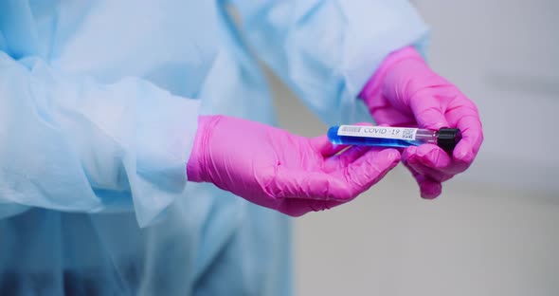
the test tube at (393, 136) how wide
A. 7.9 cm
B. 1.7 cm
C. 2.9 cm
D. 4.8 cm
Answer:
B
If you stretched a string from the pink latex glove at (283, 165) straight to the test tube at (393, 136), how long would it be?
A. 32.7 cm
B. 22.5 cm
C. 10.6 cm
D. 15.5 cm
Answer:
C
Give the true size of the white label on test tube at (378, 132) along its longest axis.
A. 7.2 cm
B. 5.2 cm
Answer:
A
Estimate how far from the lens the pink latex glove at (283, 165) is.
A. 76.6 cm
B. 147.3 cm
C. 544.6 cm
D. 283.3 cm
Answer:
A
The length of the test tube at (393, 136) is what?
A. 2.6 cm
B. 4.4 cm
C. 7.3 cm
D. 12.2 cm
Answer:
D
